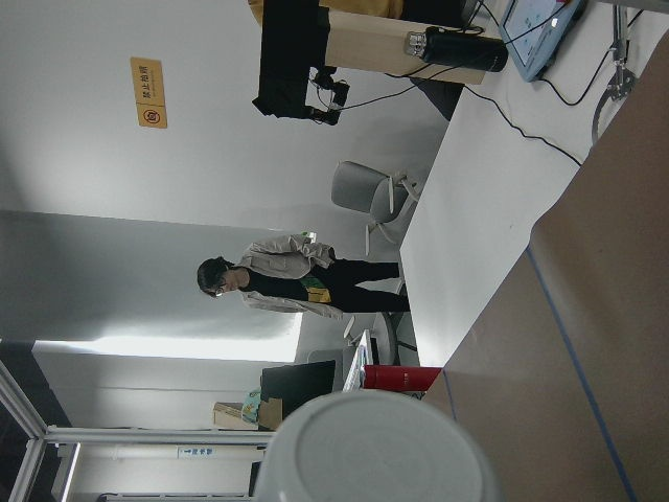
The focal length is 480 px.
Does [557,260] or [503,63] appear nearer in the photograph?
[557,260]

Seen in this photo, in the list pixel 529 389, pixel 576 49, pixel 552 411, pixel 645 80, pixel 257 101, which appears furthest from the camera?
pixel 257 101

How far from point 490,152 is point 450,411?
0.59 meters

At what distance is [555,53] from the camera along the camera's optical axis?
89.1 cm

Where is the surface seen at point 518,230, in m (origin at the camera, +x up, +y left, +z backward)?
(0.038, -0.371, -0.980)

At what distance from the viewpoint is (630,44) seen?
0.70 meters

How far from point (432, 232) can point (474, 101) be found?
1.328 feet

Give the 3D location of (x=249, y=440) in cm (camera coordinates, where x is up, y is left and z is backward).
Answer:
(-49.7, 22.4, -125.4)

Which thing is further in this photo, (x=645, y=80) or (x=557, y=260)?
(x=557, y=260)

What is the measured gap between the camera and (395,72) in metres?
1.17

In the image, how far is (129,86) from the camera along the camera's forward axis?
254.5 centimetres

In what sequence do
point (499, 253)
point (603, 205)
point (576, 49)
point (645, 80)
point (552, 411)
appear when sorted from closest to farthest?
point (645, 80) < point (603, 205) < point (552, 411) < point (576, 49) < point (499, 253)

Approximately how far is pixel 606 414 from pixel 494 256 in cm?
54.0

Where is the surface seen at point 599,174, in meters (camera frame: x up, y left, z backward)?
(0.094, -0.329, -0.602)

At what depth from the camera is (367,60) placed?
1.15 metres

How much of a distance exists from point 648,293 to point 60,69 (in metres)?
2.78

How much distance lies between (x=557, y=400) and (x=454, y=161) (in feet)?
2.67

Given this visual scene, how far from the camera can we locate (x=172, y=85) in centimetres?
255.2

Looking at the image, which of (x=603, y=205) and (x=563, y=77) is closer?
(x=603, y=205)

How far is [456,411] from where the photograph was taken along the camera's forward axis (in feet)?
3.18

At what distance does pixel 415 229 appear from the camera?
5.318ft

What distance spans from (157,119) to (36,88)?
0.61 meters

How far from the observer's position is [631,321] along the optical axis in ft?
1.76
